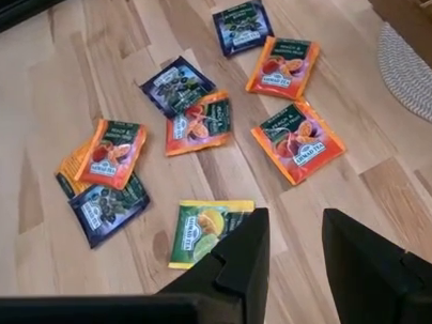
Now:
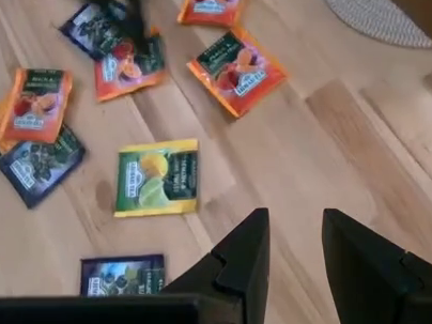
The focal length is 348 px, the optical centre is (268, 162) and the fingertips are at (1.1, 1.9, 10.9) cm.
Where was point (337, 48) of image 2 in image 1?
[394, 129]
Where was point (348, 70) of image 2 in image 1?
[404, 150]
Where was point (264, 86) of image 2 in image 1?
[322, 157]
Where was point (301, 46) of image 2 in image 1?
[359, 123]
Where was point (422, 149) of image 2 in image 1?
out of view
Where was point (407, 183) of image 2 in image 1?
out of view
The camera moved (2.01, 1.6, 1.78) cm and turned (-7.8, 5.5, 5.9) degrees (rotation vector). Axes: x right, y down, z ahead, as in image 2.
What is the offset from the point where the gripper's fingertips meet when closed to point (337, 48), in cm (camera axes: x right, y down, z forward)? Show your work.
Same point in image 1: (394, 129)
Lens distortion: small
Without the rotation = (394, 129) rotated by (7.8, -5.5, -5.9) degrees = (354, 71)
Disparity in y = 71 - 48 = 23 px
Pixels from centre = 71 - 162 = -91 px
Depth = (focal length * move down - pixels from centre * move ahead) / disparity = (348 * 1.6 - (-91) * 1.78) / 23 = (556.8 - (-161.98)) / 23 = 718.78 / 23 = 31.3 cm
Right of the camera = (x - centre x) * depth / focal length = (337 - 268) * 31.3 / 348 = 6.2 cm
Down from the camera = (y - centre y) * depth / focal length = (48 - 162) * 31.3 / 348 = -10.3 cm
Offset = (right, down, depth) - fingertips = (6.2, -10.3, 31.3) - (1.1, 1.9, 10.9) = (5.1, -12.2, 20.4) cm
Between the fingers? no
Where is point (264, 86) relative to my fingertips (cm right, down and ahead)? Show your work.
Same point in image 1: (322, 157)
Lens distortion: small
Without the rotation = (322, 157) rotated by (7.8, -5.5, -5.9) degrees = (285, 106)
Disparity in x = 285 - 264 = 21 px
Pixels from centre = 285 - 268 = 17 px
Depth = (focal length * move right - pixels from centre * move ahead) / disparity = (348 * 2.01 - 17 * 1.78) / 21 = (699.48 - 30.26) / 21 = 669.22 / 21 = 31.9 cm
Right of the camera = (x - centre x) * depth / focal length = (264 - 268) * 31.9 / 348 = -0.4 cm
Down from the camera = (y - centre y) * depth / focal length = (86 - 162) * 31.9 / 348 = -7.0 cm
Offset = (right, down, depth) - fingertips = (-0.4, -7.0, 31.9) - (1.1, 1.9, 10.9) = (-1.5, -8.9, 21.0) cm
Between the fingers? no
